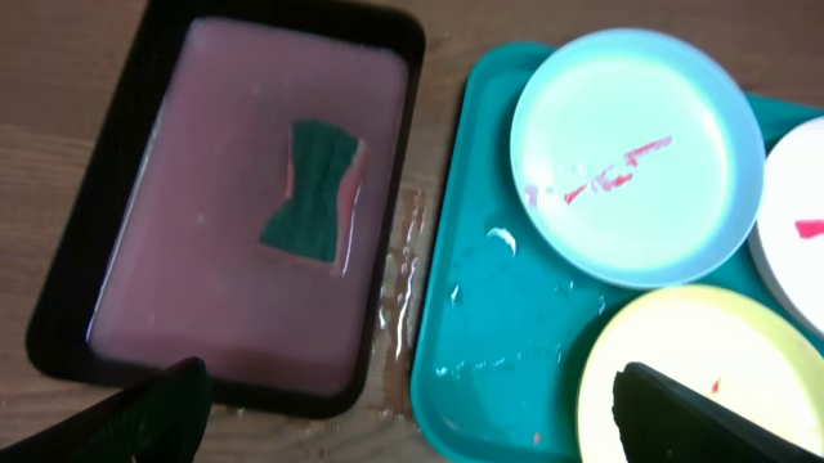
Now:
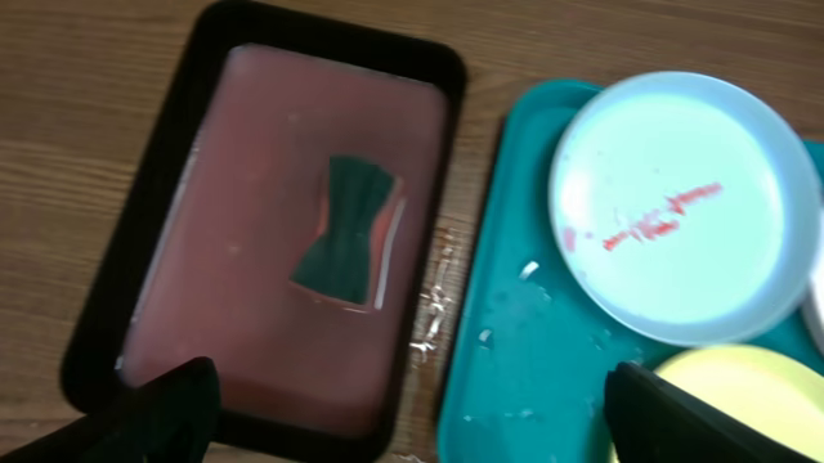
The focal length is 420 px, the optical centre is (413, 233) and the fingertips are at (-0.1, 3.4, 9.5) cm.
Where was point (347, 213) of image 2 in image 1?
[312, 175]
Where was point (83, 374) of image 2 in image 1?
[49, 350]
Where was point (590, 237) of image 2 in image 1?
[550, 192]
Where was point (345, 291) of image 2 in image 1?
[313, 249]
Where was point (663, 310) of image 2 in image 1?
[623, 257]
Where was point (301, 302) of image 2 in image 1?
[270, 266]
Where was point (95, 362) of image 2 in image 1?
[63, 335]
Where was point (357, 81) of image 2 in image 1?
[318, 51]
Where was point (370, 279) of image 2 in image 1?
[337, 238]
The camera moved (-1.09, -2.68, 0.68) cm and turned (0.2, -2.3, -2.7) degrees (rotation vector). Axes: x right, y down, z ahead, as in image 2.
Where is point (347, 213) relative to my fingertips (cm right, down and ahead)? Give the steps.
Match in image 1: (312, 175)
Lens distortion: small
Without the rotation = (312, 175) rotated by (-0.2, 2.3, 2.7) degrees = (332, 173)
Parallax in y = 173 - 213 = -40 px
Pixels from centre = 173 - 233 = -60 px
Depth = (focal length * move down - pixels from centre * move ahead) / parallax = (420 * (-2.68) - (-60) * 0.68) / (-40) = (-1125.6 - (-40.8)) / (-40) = -1084.8 / (-40) = 27.1 cm
Right of the camera = (x - centre x) * depth / focal length = (347 - 413) * 27.1 / 420 = -4.3 cm
Down from the camera = (y - centre y) * depth / focal length = (213 - 233) * 27.1 / 420 = -1.3 cm
Offset = (right, down, depth) - fingertips = (-4.3, -1.3, 27.1) - (-0.1, 3.4, 9.5) = (-4.2, -4.7, 17.6) cm
If I closed now, would that point be between the fingertips? no
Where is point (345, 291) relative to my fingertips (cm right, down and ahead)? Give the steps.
Match in image 1: (313, 249)
Lens distortion: small
Without the rotation = (313, 249) rotated by (-0.2, 2.3, 2.7) degrees = (330, 246)
Parallax in y = 246 - 291 = -45 px
Pixels from centre = 246 - 233 = 13 px
Depth = (focal length * move down - pixels from centre * move ahead) / parallax = (420 * (-2.68) - 13 * 0.68) / (-45) = (-1125.6 - 8.84) / (-45) = -1134.44 / (-45) = 25.2 cm
Right of the camera = (x - centre x) * depth / focal length = (345 - 413) * 25.2 / 420 = -4.1 cm
Down from the camera = (y - centre y) * depth / focal length = (291 - 233) * 25.2 / 420 = 3.5 cm
Offset = (right, down, depth) - fingertips = (-4.1, 3.5, 25.2) - (-0.1, 3.4, 9.5) = (-4.0, 0.1, 15.7) cm
If I closed now, would that point be between the fingertips? no
